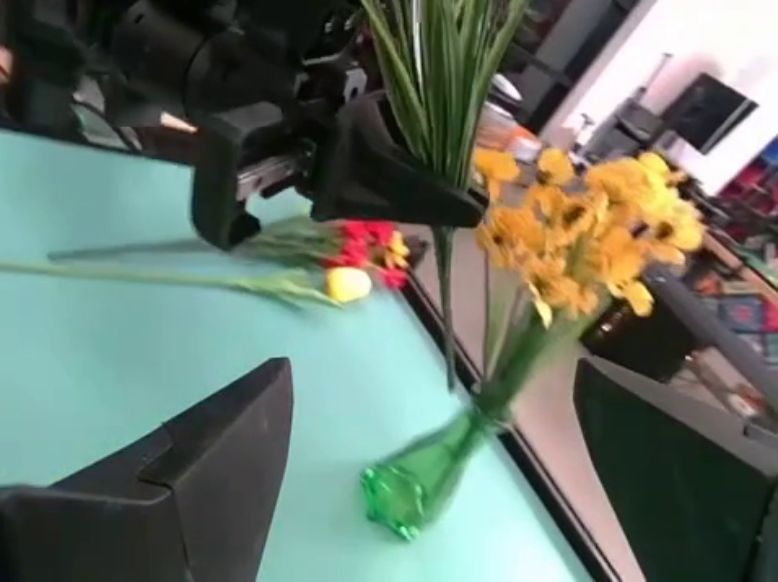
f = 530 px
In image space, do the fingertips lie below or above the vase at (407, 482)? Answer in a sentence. In the camera image, the fingertips are above the vase at (407, 482).
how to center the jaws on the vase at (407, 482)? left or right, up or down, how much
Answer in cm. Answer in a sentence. Move 0.2 cm to the left and 20.2 cm down to align with the vase at (407, 482).
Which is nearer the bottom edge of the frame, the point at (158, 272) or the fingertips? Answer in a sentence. The fingertips are nearer the bottom of the frame than the point at (158, 272).
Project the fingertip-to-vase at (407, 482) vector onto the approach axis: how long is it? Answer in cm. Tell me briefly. The vase at (407, 482): 20.3 cm.
